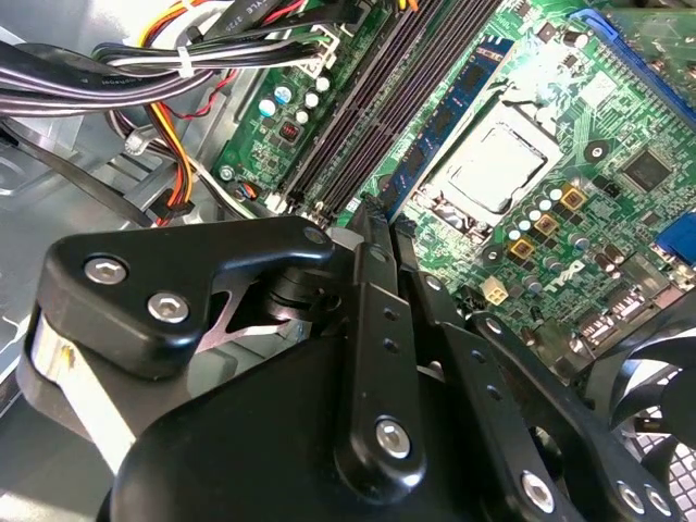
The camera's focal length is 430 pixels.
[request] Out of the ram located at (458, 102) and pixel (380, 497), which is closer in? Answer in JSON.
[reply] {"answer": "pixel (380, 497)"}
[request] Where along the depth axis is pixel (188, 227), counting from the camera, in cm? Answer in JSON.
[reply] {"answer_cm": 9.3}
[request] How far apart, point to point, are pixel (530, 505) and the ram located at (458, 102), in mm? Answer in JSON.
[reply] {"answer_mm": 144}
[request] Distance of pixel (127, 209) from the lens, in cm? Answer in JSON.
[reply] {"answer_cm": 15.6}
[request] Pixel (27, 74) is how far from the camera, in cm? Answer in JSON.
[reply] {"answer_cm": 11.9}
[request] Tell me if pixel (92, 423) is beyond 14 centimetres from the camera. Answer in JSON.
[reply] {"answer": false}
